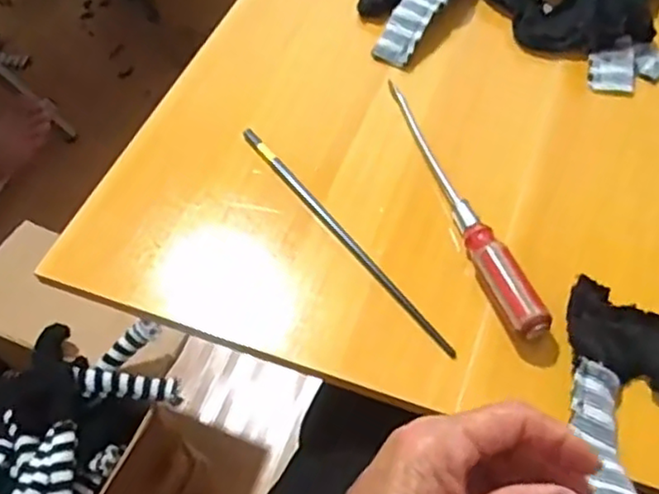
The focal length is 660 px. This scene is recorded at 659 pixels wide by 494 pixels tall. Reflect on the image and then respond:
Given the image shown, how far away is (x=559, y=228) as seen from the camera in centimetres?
45.1

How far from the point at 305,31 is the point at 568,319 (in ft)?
1.145

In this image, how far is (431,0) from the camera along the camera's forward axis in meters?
0.569

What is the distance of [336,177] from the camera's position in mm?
498

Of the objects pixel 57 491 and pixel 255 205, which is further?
pixel 57 491

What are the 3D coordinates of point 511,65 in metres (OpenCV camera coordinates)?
(0.156, -0.156, 0.561)

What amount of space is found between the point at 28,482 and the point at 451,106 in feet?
1.645

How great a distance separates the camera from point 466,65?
565 mm

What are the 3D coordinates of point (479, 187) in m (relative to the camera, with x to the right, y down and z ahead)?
(0.110, -0.044, 0.482)

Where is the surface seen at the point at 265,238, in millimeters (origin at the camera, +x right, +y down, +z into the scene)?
(-45, -6, 467)

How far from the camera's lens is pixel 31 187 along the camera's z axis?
3.976 feet

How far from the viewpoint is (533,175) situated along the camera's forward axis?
1.591 ft

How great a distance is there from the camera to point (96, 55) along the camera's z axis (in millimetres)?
1505

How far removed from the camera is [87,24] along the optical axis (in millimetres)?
1518

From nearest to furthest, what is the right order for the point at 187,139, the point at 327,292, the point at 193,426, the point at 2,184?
the point at 327,292, the point at 187,139, the point at 193,426, the point at 2,184

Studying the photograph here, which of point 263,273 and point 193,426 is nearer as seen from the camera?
point 263,273

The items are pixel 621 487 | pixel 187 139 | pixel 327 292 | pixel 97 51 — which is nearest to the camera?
pixel 621 487

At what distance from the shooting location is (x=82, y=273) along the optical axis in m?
0.466

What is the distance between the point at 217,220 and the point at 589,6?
1.159 ft

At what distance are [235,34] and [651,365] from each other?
43.1 cm

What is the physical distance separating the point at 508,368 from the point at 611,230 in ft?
0.426

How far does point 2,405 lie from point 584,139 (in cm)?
61.0

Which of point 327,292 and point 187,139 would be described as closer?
point 327,292
